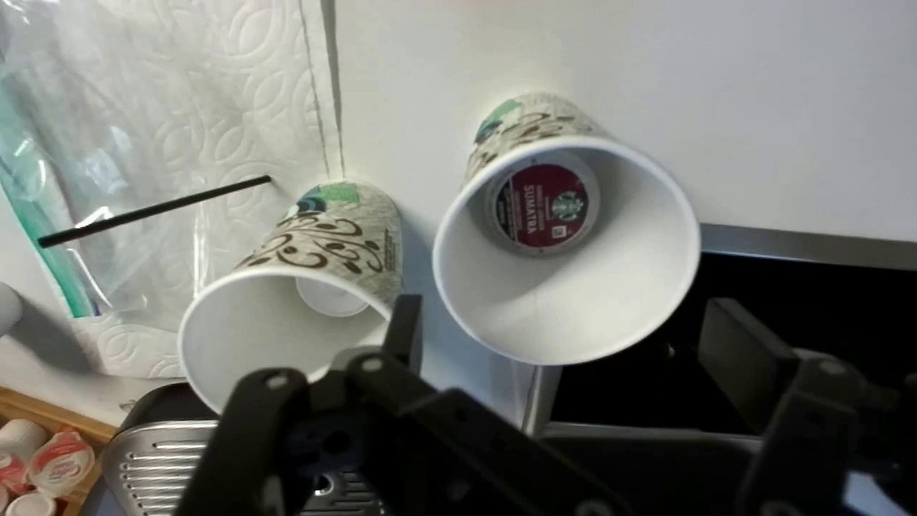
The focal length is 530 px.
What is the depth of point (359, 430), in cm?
11.5
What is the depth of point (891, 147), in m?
0.275
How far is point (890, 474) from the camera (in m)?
0.113
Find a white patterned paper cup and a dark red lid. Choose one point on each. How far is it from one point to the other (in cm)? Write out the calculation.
White patterned paper cup: at (616, 287), depth ≈ 21.5 cm
Dark red lid: at (545, 203), depth ≈ 23.1 cm
Difference across the image ≈ 4.5 cm
Depth difference = 23.1 - 21.5 = 1.6 cm
Straight-line distance = √(difference across the image² + depth difference²) = √(4.5² + 1.6²) = 4.8 cm
